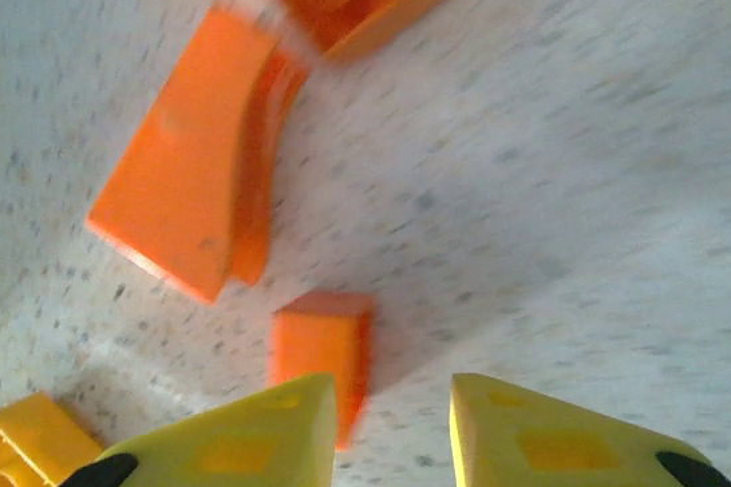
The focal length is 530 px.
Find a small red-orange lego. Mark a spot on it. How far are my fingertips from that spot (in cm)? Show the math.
Where the fingertips would meet: pixel (392, 399), depth ≈ 9.3 cm
Small red-orange lego: pixel (182, 205), depth ≈ 12.4 cm
Ahead = object depth − fingertip depth = 12.4 − 9.3 = 3.1 cm
Right of the fingertips ≈ -4.9 cm
Down from the fingertips ≈ -3.4 cm
Straight-line distance = √(ahead² + right² + down²) = √(3.1² + (-4.9)² + (-3.4)²) = 6.7 cm
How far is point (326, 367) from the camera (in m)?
0.121
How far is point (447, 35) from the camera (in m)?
0.150
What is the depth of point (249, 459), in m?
0.072
